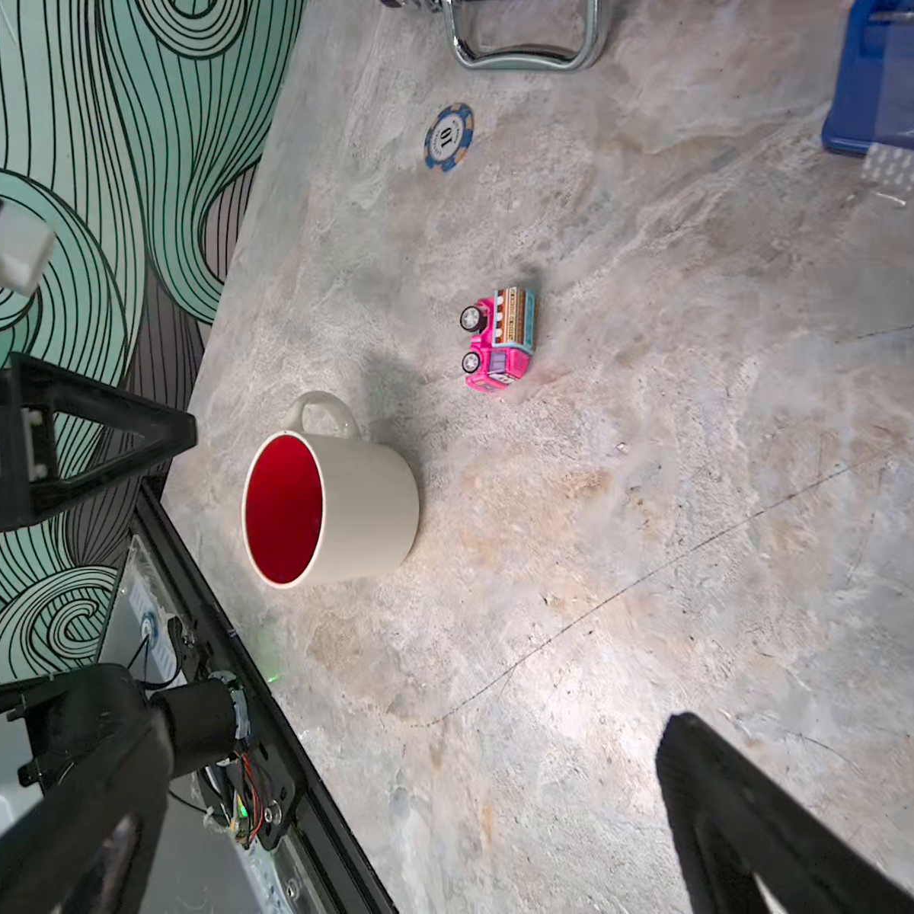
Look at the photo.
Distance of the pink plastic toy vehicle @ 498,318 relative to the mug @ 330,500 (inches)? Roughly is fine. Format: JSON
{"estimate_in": 5}
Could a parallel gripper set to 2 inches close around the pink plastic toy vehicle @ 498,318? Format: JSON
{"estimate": true}
